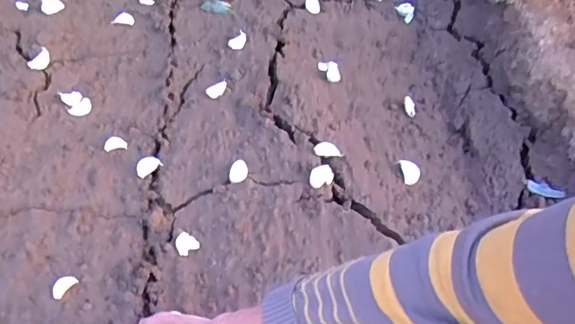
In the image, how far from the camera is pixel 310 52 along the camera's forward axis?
893 mm

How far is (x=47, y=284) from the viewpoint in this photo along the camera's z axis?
59.1cm

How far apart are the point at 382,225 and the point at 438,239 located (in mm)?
327

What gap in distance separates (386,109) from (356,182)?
0.573 feet

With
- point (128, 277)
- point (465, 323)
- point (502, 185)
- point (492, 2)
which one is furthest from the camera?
point (492, 2)

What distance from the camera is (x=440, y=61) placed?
0.918 metres

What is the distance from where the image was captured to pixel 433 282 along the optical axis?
32.2 cm

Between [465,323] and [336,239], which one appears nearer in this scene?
[465,323]

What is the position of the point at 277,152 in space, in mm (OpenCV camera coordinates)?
(-14, -13, 729)

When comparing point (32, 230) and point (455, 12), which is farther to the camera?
point (455, 12)

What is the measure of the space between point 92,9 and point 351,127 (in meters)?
0.535

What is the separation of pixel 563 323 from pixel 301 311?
188mm

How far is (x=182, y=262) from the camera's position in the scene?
62.4cm

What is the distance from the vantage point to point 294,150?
0.731 m

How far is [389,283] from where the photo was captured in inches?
13.36

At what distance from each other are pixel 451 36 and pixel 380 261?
2.290 feet

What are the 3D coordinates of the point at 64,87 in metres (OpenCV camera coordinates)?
(-0.356, -0.119, 0.805)

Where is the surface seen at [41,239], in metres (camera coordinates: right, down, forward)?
(-0.302, 0.095, 0.621)

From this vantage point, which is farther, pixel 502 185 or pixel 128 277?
pixel 502 185

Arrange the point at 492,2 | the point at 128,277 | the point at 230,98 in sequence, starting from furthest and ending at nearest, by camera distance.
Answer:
the point at 492,2 > the point at 230,98 > the point at 128,277

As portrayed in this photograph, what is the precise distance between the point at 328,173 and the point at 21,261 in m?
0.397

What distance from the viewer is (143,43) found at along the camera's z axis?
888mm

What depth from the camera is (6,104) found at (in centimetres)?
74.8
